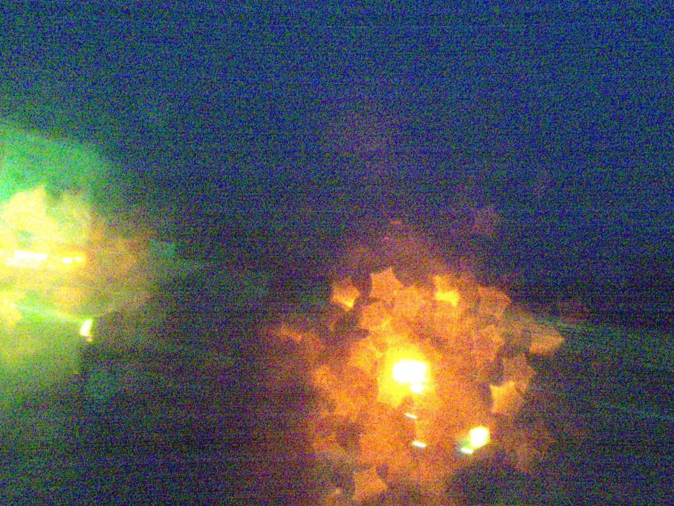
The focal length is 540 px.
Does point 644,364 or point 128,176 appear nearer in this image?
point 644,364

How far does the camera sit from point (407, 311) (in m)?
3.11

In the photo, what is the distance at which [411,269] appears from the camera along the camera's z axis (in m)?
3.29

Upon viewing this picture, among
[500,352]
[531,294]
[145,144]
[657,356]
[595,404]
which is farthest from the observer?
[145,144]

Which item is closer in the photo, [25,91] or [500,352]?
[500,352]

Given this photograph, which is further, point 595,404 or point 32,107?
point 32,107

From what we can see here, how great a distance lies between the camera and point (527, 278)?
2922 mm

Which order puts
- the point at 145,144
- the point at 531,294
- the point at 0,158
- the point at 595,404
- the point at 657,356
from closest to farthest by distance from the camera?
1. the point at 531,294
2. the point at 595,404
3. the point at 657,356
4. the point at 0,158
5. the point at 145,144

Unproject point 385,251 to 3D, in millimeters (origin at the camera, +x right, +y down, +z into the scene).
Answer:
(303, -4, 3301)

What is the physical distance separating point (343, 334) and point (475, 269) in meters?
0.92

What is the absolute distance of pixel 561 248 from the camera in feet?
8.65

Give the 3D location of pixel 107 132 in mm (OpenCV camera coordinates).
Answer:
(-6201, -3134, 15566)

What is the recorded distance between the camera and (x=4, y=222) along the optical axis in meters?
13.9

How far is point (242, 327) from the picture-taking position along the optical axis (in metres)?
3.86

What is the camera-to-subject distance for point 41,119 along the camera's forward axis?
1421 centimetres

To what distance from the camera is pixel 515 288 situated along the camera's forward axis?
114 inches

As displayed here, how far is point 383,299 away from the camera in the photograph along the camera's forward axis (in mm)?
3260

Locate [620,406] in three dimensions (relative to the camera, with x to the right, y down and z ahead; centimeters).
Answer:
(435, 226, 778)

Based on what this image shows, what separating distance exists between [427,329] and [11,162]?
544 inches

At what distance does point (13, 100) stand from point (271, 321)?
13116 mm

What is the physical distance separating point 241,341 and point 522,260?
197 centimetres

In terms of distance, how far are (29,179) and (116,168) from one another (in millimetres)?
2307

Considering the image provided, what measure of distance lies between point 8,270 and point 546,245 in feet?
47.9
